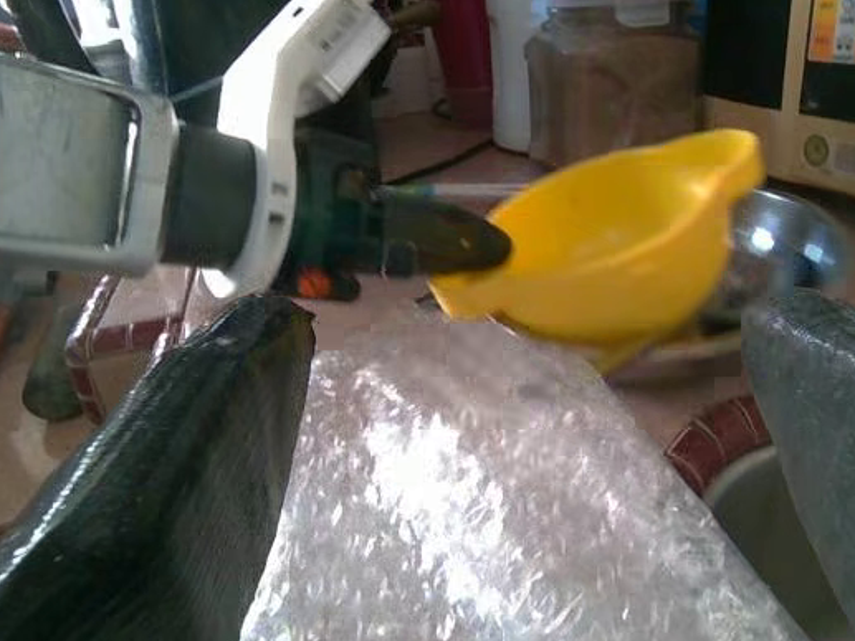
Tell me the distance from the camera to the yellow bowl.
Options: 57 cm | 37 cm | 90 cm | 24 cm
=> 24 cm
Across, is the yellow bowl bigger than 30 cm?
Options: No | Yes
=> No
